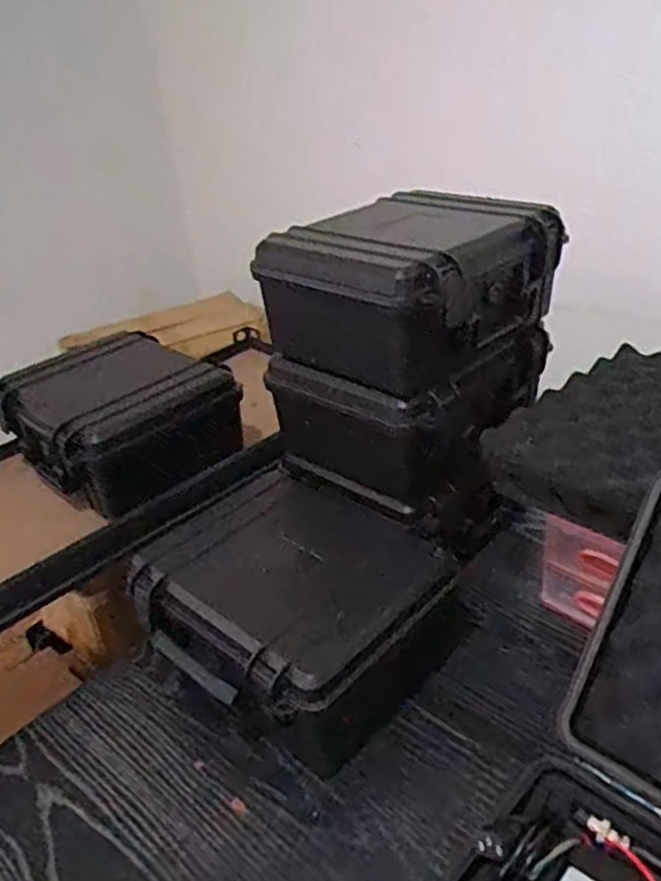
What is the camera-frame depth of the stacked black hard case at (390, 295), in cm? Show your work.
Edges: (270, 336), (567, 237)
Real size across the line of sight ≈ 33.7 cm
Size in pixels = √((567 − 270)² + (336 − 237)²) = 313 px
Focal length ≈ 710 px
Depth = focal length × real size ÷ size in pixels = 710 × 33.7 ÷ 313 = 76.4 cm
